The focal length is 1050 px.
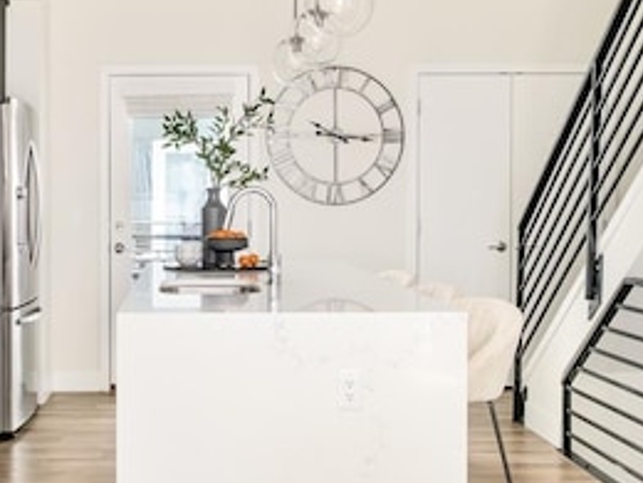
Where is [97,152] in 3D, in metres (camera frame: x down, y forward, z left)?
(-0.56, 6.53, 1.41)

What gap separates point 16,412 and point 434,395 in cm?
289

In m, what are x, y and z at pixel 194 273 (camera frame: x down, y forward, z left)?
(0.13, 4.33, 0.53)

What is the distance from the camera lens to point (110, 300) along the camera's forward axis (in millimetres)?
6566

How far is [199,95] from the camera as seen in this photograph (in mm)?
6621

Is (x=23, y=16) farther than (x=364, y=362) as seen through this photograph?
Yes

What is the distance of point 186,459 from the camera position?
3.10 metres

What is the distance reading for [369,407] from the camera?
3.16m

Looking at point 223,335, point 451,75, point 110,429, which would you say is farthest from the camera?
point 451,75

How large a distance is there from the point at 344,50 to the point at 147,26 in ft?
4.15

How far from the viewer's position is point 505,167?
690 centimetres

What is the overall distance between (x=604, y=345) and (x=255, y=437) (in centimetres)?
288

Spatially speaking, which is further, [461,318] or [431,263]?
[431,263]

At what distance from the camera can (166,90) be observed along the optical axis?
6583 mm

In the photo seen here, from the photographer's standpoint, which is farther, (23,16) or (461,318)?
(23,16)

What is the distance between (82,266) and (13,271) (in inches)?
51.1

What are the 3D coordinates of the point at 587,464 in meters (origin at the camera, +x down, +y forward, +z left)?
(0.99, 4.98, -1.18)

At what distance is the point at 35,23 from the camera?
6.09 meters

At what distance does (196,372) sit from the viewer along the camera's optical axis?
3.09 m

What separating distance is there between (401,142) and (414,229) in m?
0.55

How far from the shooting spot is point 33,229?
5580 millimetres

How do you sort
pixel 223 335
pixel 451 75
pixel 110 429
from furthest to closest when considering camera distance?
pixel 451 75
pixel 110 429
pixel 223 335

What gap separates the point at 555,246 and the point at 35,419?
9.75 feet
